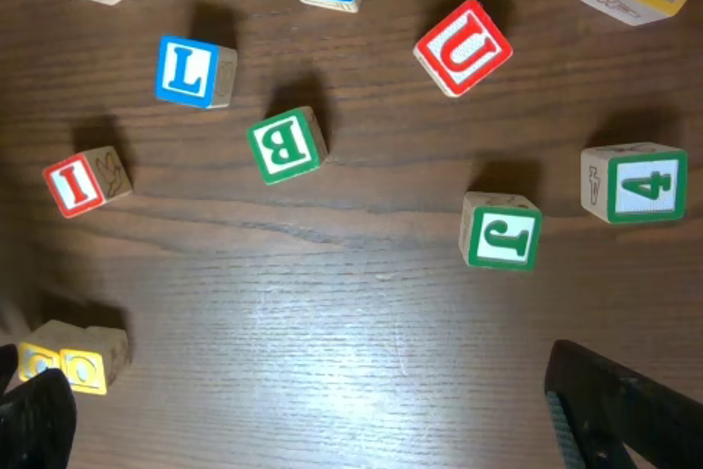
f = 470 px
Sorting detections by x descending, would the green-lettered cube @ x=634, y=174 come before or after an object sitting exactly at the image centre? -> before
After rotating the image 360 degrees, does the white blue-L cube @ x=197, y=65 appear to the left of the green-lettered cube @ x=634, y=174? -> yes
